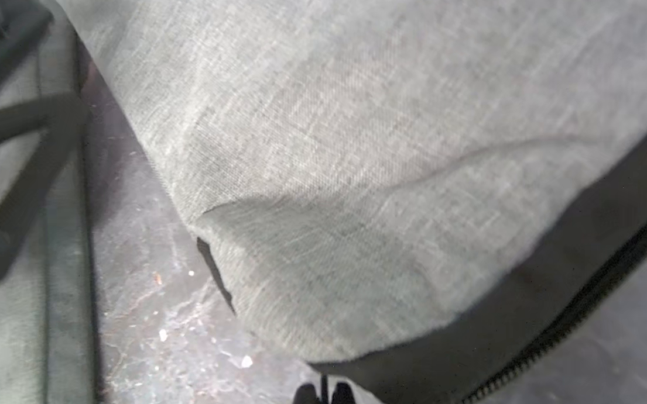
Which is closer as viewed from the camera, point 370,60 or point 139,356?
point 370,60

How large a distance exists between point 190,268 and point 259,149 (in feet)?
0.246

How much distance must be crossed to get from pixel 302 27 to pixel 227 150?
0.165ft

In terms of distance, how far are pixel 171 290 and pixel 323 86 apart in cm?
12.4

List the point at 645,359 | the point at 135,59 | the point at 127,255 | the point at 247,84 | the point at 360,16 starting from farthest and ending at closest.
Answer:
the point at 127,255
the point at 135,59
the point at 247,84
the point at 360,16
the point at 645,359

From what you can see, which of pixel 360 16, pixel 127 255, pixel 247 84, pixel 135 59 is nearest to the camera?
pixel 360 16

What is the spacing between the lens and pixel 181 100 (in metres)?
0.165

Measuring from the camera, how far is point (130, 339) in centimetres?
20.2

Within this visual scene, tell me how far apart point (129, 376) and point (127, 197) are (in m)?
0.086

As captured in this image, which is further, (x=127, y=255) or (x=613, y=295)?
(x=127, y=255)

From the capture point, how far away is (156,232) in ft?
0.659

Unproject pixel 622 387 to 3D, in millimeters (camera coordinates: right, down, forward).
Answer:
(72, 42, 94)

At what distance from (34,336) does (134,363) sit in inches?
1.97

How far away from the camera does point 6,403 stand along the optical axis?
0.627 ft

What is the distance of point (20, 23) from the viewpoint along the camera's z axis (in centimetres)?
13.7

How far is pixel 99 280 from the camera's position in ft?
0.733

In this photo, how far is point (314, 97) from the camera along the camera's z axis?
121 mm

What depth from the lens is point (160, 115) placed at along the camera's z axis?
176 mm

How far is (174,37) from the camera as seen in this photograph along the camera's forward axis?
6.53 inches

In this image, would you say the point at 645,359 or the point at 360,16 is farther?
the point at 360,16

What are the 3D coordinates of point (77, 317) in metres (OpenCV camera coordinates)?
(-0.130, 0.057, 0.211)

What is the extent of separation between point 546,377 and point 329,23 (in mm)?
111

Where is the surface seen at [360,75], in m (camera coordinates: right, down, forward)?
(0.011, -0.034, 0.113)
